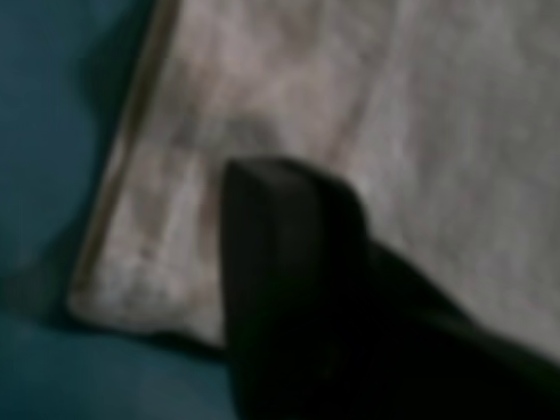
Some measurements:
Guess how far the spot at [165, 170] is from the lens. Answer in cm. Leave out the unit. 14.6
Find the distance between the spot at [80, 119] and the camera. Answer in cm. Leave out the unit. 14.2
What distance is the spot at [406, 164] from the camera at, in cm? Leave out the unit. 16.8
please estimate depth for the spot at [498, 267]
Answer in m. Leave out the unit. 0.172
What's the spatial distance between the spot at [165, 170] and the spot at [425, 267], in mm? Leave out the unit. 68
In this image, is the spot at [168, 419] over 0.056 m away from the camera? Yes.
